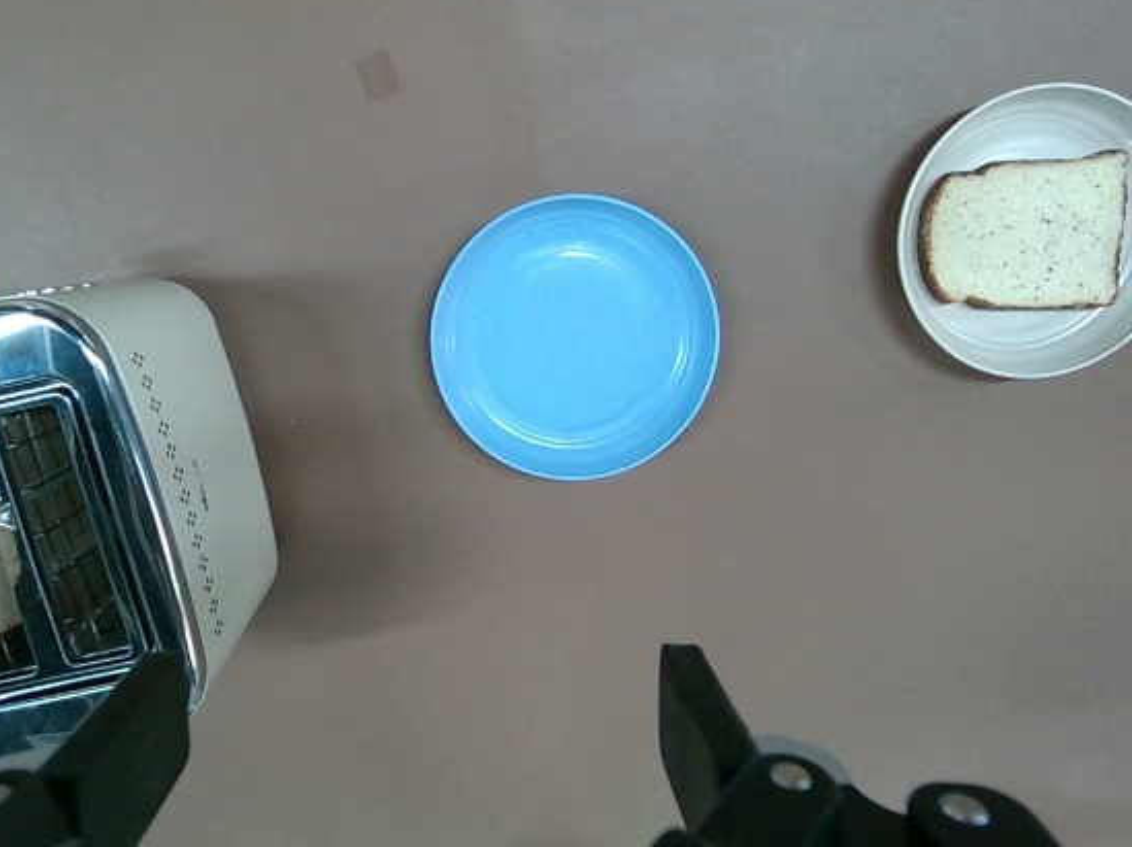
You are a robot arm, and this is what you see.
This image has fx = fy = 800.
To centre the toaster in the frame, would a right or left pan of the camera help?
left
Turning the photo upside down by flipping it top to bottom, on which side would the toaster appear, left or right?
left
